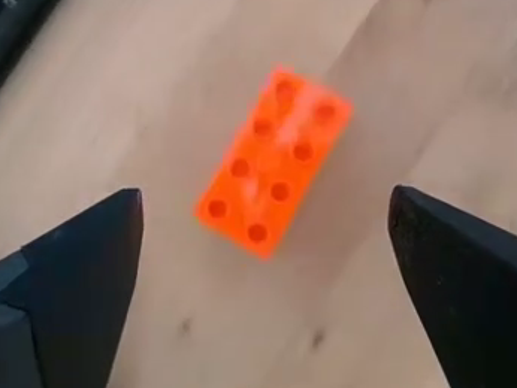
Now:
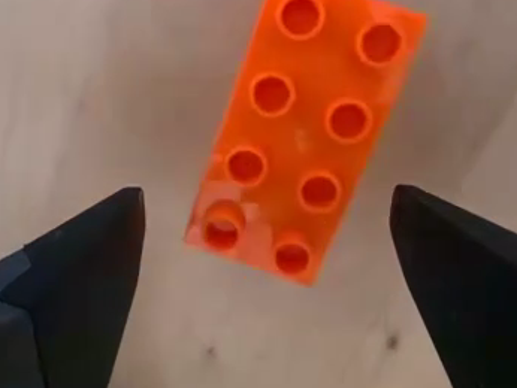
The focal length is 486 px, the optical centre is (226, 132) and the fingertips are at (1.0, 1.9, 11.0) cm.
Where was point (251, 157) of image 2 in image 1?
[244, 163]
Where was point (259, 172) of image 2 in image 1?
[247, 173]
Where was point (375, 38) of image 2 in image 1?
[323, 111]
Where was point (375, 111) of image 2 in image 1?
[318, 149]
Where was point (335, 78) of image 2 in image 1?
[298, 128]
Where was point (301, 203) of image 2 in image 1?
[269, 196]
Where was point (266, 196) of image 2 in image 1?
[249, 189]
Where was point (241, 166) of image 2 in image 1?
[238, 167]
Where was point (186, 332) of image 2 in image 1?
[171, 304]
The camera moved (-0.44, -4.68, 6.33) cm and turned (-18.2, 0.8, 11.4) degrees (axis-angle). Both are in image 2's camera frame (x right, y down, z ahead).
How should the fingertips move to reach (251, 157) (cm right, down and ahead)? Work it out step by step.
Same point in image 1: (244, 163)
Lens distortion: small
With the camera's turn undone = (244, 163) rotated by (18.2, -0.8, -11.4) degrees = (228, 3)
Shift in y = 3 - 157 = -154 px
Pixels from centre = 3 - 132 = -129 px
Depth = (focal length * move down - pixels from centre * move ahead) / shift = (486 * (-4.68) - (-129) * 6.33) / (-154) = (-2274.48 - (-816.57)) / (-154) = -1457.91 / (-154) = 9.5 cm
Right of the camera = (x - centre x) * depth / focal length = (251 - 226) * 9.5 / 486 = 0.5 cm
Down from the camera = (y - centre y) * depth / focal length = (157 - 132) * 9.5 / 486 = 0.5 cm
From the fingertips = (right, down, depth) - fingertips = (0.5, 0.5, 9.5) - (1.0, 1.9, 11.0) = (-0.5, -1.4, -1.5) cm
Would closing now pinch that exact spot? no
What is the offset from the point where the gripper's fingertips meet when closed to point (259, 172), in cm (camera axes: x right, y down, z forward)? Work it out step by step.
Same point in image 1: (247, 173)
Lens distortion: small
With the camera's turn undone = (247, 173) rotated by (18.2, -0.8, -11.4) degrees = (233, 13)
Shift in y = 13 - 172 = -159 px
Pixels from centre = 13 - 132 = -119 px
Depth = (focal length * move down - pixels from centre * move ahead) / shift = (486 * (-4.68) - (-119) * 6.33) / (-159) = (-2274.48 - (-753.27)) / (-159) = -1521.21 / (-159) = 9.6 cm
Right of the camera = (x - centre x) * depth / focal length = (259 - 226) * 9.6 / 486 = 0.7 cm
Down from the camera = (y - centre y) * depth / focal length = (172 - 132) * 9.6 / 486 = 0.8 cm
From the fingertips = (right, down, depth) - fingertips = (0.7, 0.8, 9.6) - (1.0, 1.9, 11.0) = (-0.3, -1.1, -1.4) cm
Would closing now pinch that exact spot? maybe
